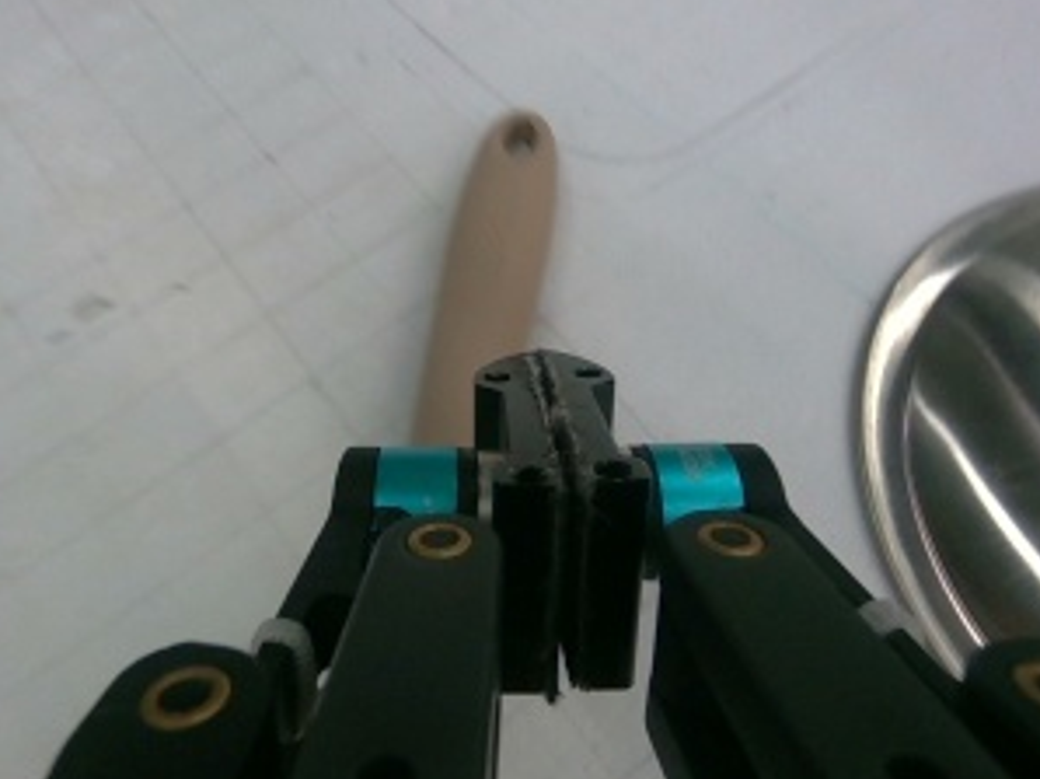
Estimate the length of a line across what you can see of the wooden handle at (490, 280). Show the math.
Actual span ≈ 2.2 cm
Opposite edges: (443, 271), (539, 290)
Span in the image = √((539 - 443)² + (290 - 271)²) = 98 px
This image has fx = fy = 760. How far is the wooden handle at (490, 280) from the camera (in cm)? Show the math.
Depth = focal length × actual span / span in the image = 760 × 2.2 / 98 = 17.1 cm
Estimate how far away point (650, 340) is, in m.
0.163
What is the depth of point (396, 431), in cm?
15.7
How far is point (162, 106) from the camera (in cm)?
19.8
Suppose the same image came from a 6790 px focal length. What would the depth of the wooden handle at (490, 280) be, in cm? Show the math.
Depth = focal length × actual span / span in the image = 6790 × 2.2 / 98 = 152.4 cm
